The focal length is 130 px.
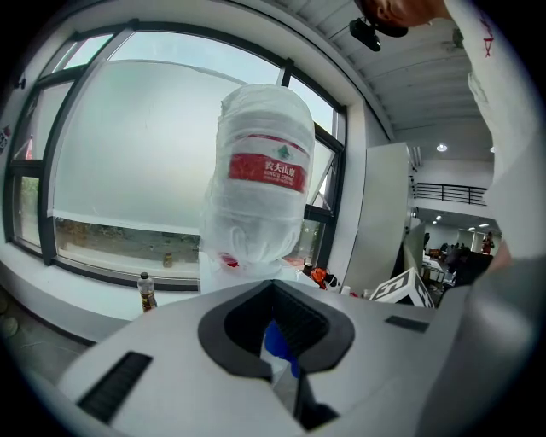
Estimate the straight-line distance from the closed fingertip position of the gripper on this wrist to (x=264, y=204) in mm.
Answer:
162

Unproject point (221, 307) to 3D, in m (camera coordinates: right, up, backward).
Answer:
(-0.029, -0.050, -0.061)

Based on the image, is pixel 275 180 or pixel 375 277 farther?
pixel 375 277

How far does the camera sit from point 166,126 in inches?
22.99

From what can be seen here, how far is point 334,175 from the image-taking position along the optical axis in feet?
4.49

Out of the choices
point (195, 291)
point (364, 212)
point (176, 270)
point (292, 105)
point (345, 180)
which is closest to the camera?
point (292, 105)

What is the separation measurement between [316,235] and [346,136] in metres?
1.30

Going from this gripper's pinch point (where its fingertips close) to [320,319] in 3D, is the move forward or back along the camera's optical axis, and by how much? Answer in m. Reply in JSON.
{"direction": "back", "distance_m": 0.057}

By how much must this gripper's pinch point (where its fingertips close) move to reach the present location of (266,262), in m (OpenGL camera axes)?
(-0.024, -0.057, -0.200)

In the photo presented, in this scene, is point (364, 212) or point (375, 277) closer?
point (375, 277)

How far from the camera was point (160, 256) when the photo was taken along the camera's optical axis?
769 mm

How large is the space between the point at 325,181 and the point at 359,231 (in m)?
0.70

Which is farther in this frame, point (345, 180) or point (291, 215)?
point (345, 180)

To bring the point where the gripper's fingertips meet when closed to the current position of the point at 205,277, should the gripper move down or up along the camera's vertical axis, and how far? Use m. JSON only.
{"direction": "down", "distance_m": 0.085}

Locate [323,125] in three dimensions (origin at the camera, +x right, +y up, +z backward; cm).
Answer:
(60.7, 111.9, -129.5)

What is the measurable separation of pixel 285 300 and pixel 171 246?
3.476 feet

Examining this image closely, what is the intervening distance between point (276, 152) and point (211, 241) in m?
0.23

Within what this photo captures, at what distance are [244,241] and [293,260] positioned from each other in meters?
1.32

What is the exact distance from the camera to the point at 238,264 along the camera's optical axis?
0.28m

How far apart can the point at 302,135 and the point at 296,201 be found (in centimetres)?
15.1

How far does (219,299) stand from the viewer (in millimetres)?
69

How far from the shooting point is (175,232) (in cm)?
71.9

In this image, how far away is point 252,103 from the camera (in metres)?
0.23

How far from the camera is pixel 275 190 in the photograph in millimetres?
250

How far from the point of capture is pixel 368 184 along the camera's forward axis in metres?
1.07

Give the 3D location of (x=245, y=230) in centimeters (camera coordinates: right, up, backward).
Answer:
(-5.5, -2.4, -24.9)

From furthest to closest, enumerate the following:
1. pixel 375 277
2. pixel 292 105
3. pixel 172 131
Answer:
1. pixel 375 277
2. pixel 172 131
3. pixel 292 105
